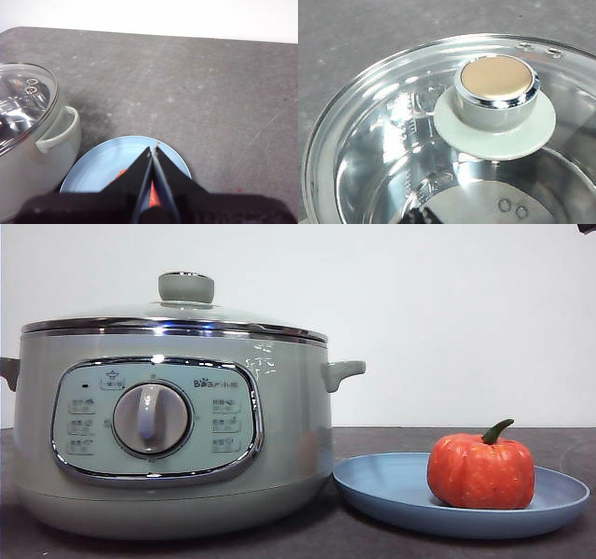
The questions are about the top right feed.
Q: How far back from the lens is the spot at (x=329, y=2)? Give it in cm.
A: 70.0 centimeters
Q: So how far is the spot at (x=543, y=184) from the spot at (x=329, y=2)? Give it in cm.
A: 50.3 centimeters
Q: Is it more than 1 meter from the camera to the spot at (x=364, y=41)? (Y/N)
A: N
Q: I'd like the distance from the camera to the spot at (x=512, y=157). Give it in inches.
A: 8.7 inches
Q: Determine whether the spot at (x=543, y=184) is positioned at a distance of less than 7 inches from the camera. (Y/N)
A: N
